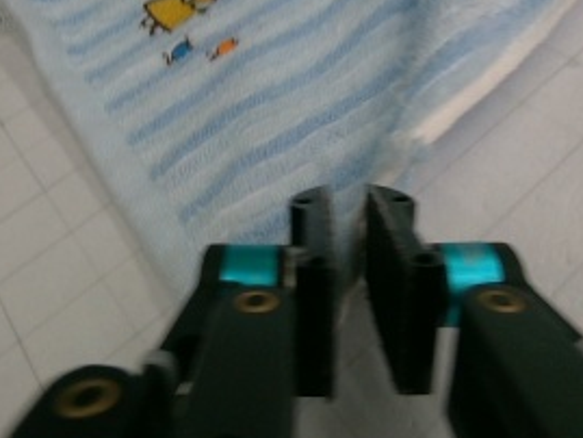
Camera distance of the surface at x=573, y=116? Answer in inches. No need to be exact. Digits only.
5
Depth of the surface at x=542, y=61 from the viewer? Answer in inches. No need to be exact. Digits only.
5
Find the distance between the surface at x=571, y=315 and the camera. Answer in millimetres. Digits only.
101
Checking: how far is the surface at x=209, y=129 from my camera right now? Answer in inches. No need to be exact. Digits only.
6
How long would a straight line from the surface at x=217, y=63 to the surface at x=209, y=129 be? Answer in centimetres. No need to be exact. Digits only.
3
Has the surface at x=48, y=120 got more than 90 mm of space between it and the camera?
Yes.
